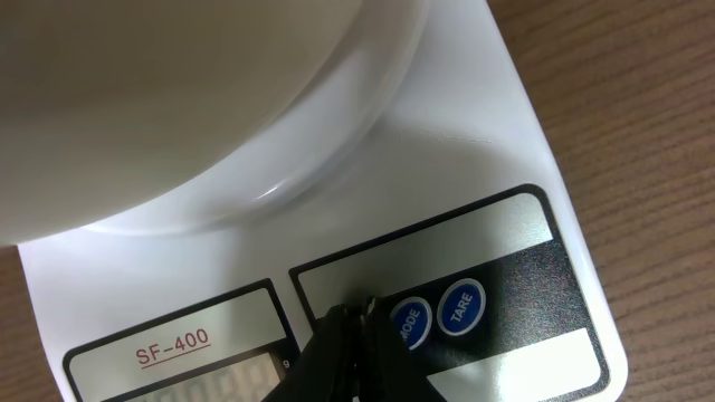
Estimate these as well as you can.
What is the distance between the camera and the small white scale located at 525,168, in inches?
3.5
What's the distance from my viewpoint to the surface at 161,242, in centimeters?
10.0
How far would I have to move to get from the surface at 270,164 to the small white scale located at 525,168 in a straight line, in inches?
2.5
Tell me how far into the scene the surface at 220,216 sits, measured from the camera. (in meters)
0.096
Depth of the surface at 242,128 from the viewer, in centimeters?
8.2
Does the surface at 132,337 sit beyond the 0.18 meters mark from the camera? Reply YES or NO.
NO
